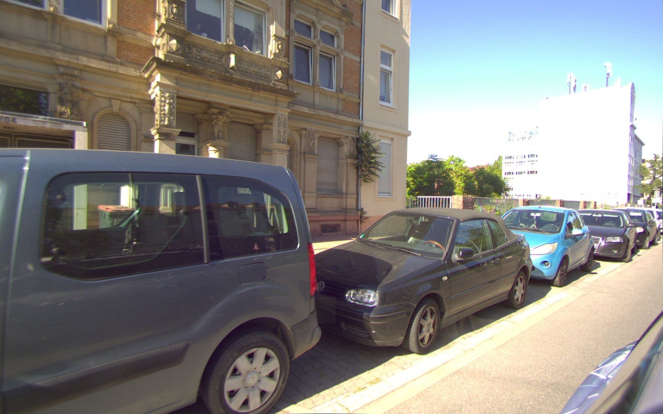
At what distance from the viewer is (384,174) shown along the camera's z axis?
1465 cm

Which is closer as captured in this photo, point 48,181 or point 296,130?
point 48,181

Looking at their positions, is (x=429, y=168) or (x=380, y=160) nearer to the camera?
(x=380, y=160)

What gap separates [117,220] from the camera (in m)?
1.80

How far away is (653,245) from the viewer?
1284cm

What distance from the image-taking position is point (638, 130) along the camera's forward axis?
6329 centimetres

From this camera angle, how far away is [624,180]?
2342 inches

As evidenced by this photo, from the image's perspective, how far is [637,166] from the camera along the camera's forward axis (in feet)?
237

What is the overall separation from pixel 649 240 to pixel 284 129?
13868mm

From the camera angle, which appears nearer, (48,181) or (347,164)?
(48,181)

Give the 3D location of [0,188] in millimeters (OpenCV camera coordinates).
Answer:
(-1530, -65, 1603)

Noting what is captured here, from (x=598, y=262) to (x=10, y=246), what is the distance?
38.2ft

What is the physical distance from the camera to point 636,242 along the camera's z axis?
35.9ft

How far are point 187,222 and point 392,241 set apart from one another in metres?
2.94

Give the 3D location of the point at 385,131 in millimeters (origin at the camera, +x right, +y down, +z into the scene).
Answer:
(2431, -2876, 14342)

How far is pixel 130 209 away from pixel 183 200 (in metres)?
0.29

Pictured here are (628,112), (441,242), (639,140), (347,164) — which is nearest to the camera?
(441,242)

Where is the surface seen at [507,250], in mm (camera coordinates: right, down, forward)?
(2508, 633, 4775)

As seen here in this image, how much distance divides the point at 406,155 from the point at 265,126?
696 cm

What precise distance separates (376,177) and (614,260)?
26.0 feet

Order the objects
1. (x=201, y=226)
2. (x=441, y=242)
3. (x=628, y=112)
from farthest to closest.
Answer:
(x=628, y=112) > (x=441, y=242) > (x=201, y=226)

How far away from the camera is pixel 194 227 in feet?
6.78

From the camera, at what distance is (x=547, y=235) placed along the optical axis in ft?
22.0
